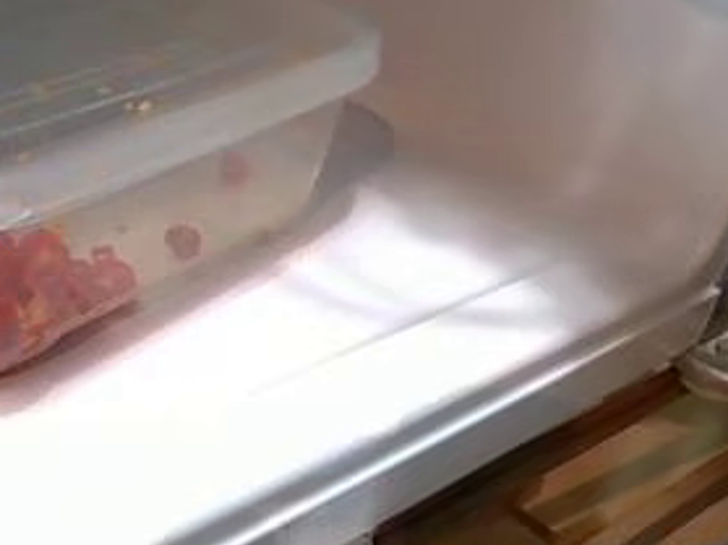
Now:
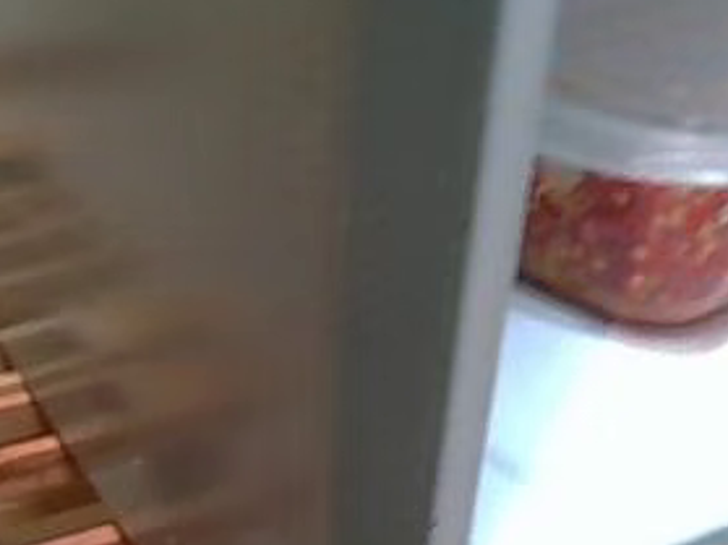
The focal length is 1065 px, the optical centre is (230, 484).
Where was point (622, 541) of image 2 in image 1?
out of view
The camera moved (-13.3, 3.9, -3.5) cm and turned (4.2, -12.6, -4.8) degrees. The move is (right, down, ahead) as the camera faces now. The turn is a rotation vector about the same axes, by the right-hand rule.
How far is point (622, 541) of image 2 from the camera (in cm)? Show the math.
Same point in image 1: out of view, so can't triangulate
Depth by eye ≈ 24.0 cm
